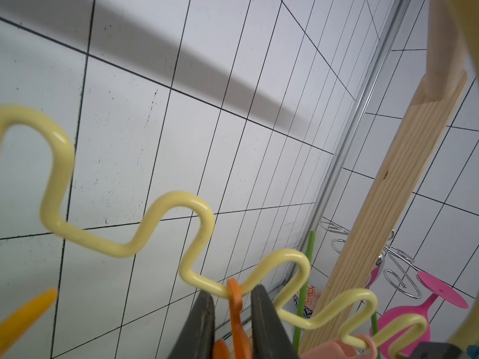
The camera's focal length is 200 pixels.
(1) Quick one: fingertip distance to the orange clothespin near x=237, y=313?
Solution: That's about 0.011 metres.
